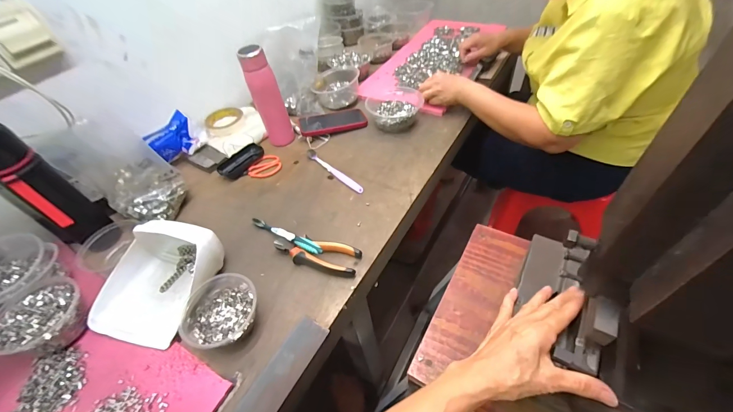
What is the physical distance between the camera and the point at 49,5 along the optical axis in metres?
0.536

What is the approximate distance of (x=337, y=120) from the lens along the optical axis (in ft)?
2.822

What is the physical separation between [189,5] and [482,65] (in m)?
0.768

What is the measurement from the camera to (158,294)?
1.726 ft

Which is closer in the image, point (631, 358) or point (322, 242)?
point (631, 358)

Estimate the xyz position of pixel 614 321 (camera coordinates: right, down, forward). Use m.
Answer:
(0.233, 0.108, 0.296)

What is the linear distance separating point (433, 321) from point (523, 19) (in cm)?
154.0

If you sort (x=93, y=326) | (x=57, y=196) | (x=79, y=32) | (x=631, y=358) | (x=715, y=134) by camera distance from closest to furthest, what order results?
(x=715, y=134), (x=631, y=358), (x=93, y=326), (x=57, y=196), (x=79, y=32)

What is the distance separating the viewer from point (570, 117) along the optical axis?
62.1cm

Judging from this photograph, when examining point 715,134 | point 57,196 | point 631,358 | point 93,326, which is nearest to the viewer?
point 715,134

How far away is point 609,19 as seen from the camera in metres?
0.543

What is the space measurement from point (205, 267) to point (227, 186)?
0.801 feet

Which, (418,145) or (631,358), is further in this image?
(418,145)

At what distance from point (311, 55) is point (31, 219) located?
26.17 inches

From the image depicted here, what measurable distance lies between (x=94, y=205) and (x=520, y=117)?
0.870m

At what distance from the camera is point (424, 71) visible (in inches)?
35.30

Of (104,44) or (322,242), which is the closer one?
(322,242)

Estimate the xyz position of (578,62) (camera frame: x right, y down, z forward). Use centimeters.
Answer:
(39.4, -26.8, 58.7)

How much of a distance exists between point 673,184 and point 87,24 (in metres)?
0.893

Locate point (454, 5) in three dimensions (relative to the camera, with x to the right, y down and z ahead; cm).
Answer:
(43.2, -98.4, 155.1)

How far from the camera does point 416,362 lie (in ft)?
1.475

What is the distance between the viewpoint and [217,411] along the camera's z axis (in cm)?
40.1

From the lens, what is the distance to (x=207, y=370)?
423 mm
